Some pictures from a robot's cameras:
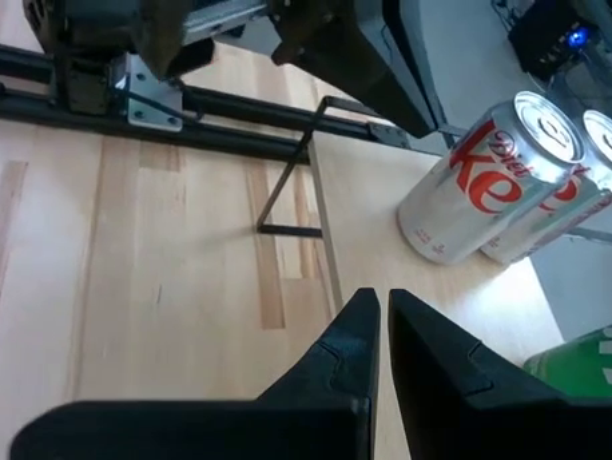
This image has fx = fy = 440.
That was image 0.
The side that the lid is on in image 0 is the right.
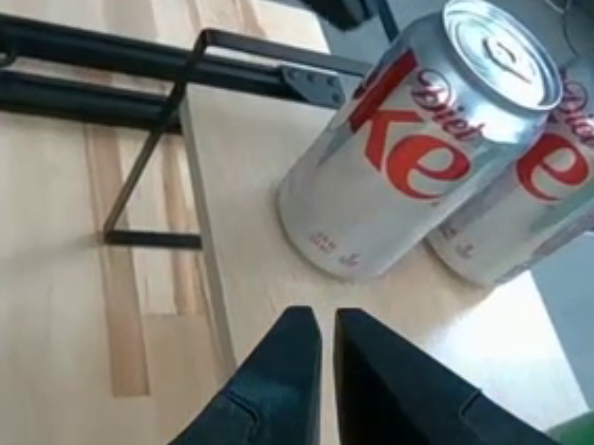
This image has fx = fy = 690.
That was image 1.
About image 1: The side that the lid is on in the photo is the right.
